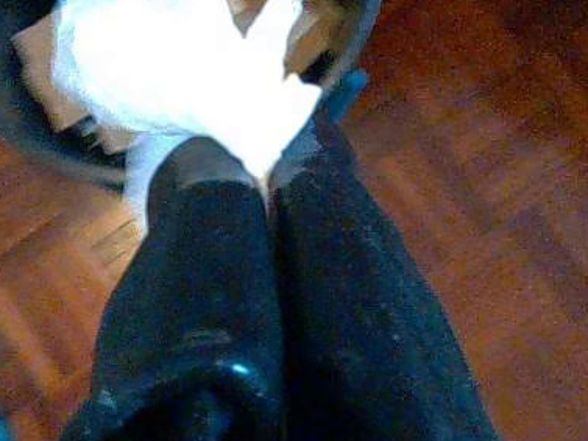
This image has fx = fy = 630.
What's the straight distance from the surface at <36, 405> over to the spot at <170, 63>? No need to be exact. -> 0.63 metres.
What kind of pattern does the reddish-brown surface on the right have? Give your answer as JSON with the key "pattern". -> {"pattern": "parquet blocks"}
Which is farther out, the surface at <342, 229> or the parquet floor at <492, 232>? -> The parquet floor at <492, 232>.
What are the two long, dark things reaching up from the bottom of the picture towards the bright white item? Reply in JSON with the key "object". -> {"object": "gripper fingers"}
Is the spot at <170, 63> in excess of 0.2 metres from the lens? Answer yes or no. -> No.
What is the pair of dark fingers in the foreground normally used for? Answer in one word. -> Gripping
